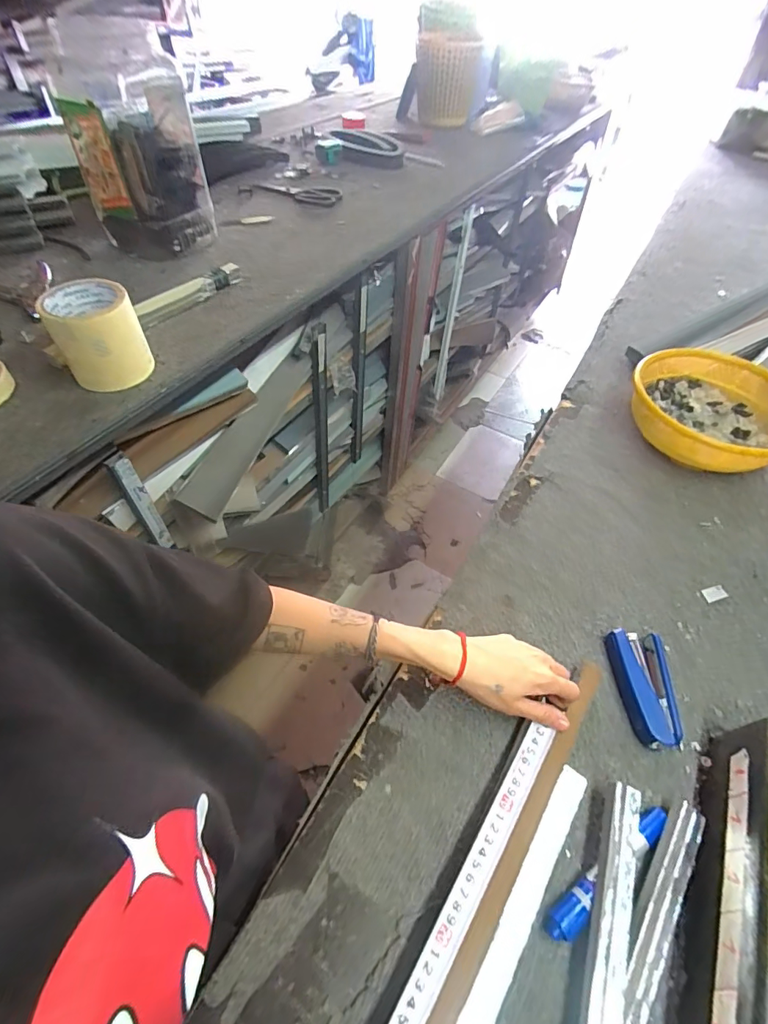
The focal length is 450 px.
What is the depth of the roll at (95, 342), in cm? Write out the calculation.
Edge pixels: (73, 280), (119, 392)
Real size ≈ 14.4 cm
Size in the image = sqrt((119 - 73)^2 + (392 - 280)^2) = 121 px
Distance = focal length * real size / size in the image = 450 * 14.4 / 121 = 53.6 cm
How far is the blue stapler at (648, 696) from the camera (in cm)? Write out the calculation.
Edge pixels: (625, 629), (652, 750)
Real size ≈ 12.3 cm
Size in the image = sqrt((652 - 625)^2 + (750 - 629)^2) = 124 px
Distance = focal length * real size / size in the image = 450 * 12.3 / 124 = 44.6 cm
